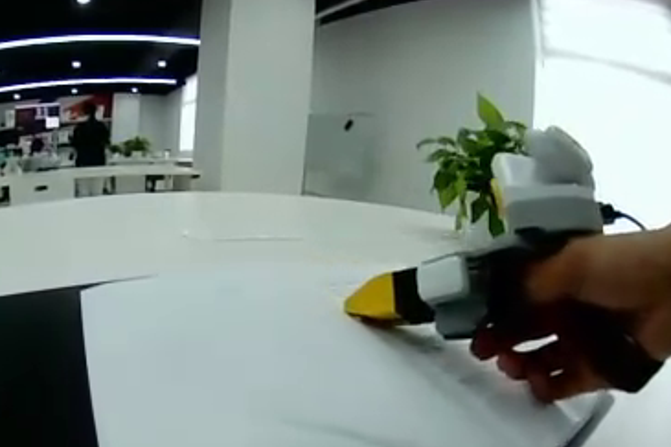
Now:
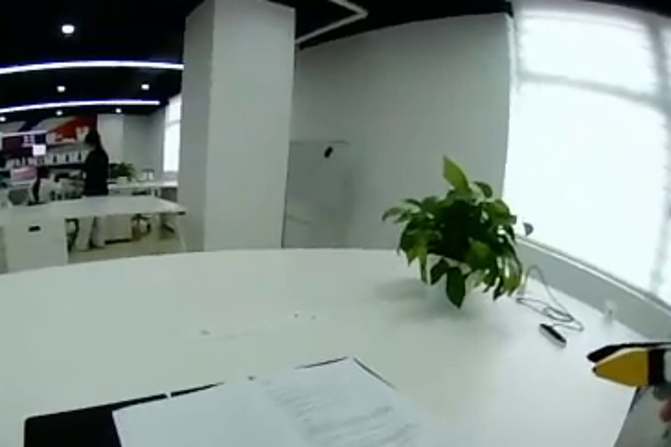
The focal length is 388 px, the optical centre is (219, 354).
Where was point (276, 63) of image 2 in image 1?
[296, 34]
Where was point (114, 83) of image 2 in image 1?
[130, 60]
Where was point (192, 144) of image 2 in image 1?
[208, 109]
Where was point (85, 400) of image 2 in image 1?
[44, 286]
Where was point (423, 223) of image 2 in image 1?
[458, 161]
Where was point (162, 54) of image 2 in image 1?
[179, 28]
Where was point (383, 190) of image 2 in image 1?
[405, 164]
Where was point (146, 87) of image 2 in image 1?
[162, 64]
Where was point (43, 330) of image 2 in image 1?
[22, 237]
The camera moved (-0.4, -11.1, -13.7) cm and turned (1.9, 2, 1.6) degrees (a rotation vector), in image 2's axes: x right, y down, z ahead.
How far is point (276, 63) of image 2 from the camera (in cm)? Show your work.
Match in image 1: (296, 34)
Lens distortion: too large to triangulate
Depth by eye ≈ 243.1 cm
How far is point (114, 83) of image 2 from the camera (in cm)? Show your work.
Match in image 1: (130, 60)
Lens distortion: too large to triangulate
Depth by eye ≈ 535.7 cm
